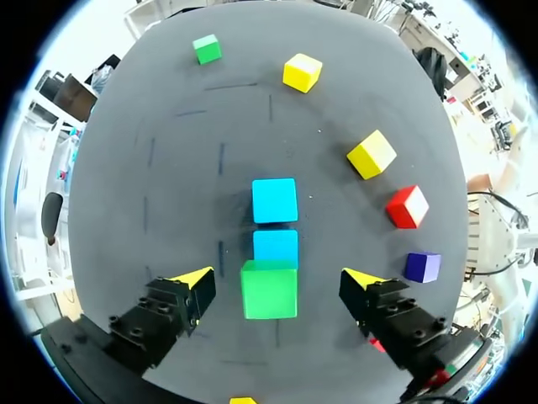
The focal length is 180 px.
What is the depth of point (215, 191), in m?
0.149
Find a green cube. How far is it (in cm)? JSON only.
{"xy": [267, 279], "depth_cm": 8.7}
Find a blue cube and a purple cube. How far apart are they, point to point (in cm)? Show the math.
Blue cube: pixel (273, 195), depth ≈ 12.1 cm
Purple cube: pixel (423, 265), depth ≈ 12.5 cm
Gap across the image ≈ 16.3 cm
Depth gap = 12.5 − 12.1 = 0.4 cm
Total distance = √(gap across the image² + depth gap²) = √(16.3² + 0.4²) = 16.3 cm
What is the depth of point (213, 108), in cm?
15.8
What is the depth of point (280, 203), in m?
0.120
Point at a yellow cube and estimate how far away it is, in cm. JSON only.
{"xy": [374, 153], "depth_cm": 12.8}
